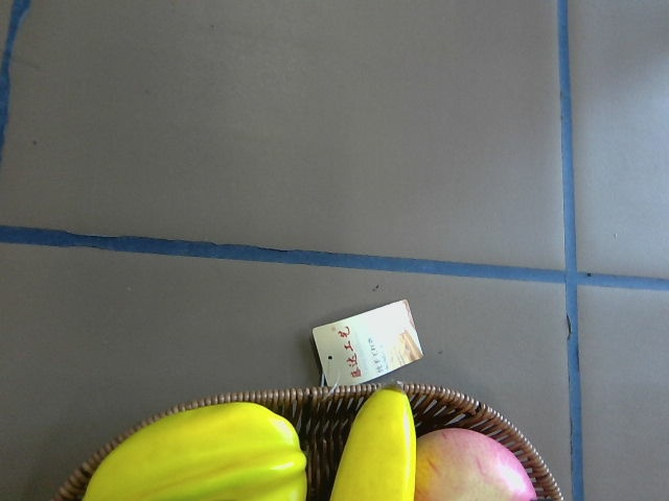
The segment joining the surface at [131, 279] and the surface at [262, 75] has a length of 164mm.
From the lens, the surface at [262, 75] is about 339mm away.
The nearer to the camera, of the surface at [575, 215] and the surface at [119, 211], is the surface at [119, 211].
